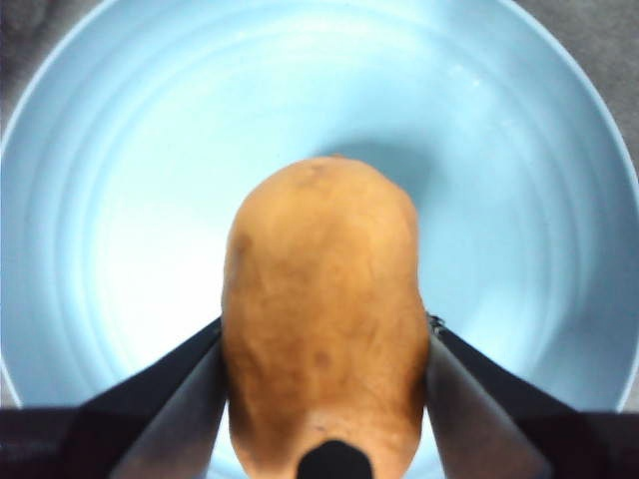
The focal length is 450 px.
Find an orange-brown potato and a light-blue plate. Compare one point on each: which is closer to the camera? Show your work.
Orange-brown potato: pixel (324, 329), depth ~ 9.2 cm
Light-blue plate: pixel (165, 107), depth ~ 14.6 cm
Comparison: 9.2 < 14.6
Closer to the camera: orange-brown potato
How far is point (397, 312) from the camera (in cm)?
9.9
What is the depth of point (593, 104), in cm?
12.2
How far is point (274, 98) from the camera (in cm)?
14.8
